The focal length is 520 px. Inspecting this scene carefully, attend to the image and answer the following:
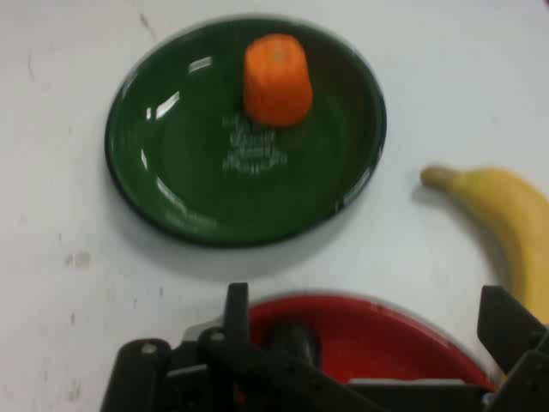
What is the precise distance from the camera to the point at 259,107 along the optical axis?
1.384 ft

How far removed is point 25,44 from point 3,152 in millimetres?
126

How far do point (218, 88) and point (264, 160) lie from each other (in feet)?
0.280

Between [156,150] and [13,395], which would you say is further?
[156,150]

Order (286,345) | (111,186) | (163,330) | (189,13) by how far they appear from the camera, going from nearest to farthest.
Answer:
1. (286,345)
2. (163,330)
3. (111,186)
4. (189,13)

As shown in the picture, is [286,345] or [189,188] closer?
[286,345]

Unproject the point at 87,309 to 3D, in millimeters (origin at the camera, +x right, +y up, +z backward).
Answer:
(-134, -74, -373)

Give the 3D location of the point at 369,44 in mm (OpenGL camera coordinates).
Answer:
(86, 148, -479)

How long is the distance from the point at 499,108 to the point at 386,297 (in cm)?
19.5

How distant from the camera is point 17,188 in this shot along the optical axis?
426mm

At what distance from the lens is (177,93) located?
1.474ft

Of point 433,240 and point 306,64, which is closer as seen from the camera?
point 433,240

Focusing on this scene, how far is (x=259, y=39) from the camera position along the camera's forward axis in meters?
0.457

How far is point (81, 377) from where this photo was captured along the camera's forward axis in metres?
0.351

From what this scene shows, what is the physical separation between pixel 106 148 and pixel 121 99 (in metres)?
0.049

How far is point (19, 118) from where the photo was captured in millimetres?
461

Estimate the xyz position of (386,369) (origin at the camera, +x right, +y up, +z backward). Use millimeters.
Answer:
(70, -103, -326)

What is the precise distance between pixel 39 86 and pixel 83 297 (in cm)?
21.6

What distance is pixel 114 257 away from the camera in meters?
0.391

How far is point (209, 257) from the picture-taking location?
386 millimetres

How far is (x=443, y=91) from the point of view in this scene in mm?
448

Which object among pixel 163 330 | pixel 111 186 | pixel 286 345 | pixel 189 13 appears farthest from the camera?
pixel 189 13

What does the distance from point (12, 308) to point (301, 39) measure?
0.310 meters
